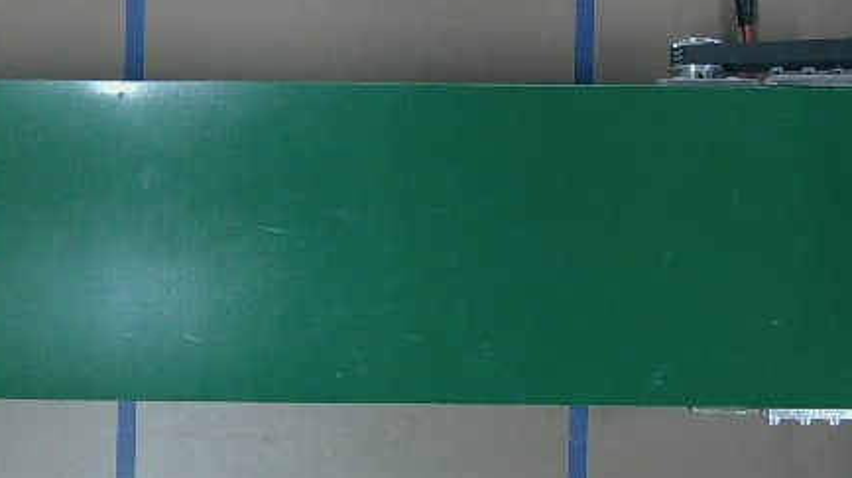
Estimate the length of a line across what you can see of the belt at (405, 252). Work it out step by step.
Physical size ~ 14.6 cm
Endpoints: (403, 402), (408, 86)
Size in pixels = sqrt((408 - 403)**2 + (402 - 86)**2) = 316 px
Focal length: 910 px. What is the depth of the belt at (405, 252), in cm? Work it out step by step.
Distance from the camera = focal length * physical size / size in pixels = 910 * 14.6 / 316 = 42.0 cm
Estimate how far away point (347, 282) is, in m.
0.419
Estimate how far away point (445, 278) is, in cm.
41.9
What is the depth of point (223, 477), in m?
0.485
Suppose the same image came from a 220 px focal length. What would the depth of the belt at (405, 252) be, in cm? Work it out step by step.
Distance from the camera = focal length * physical size / size in pixels = 220 * 14.6 / 316 = 10.2 cm
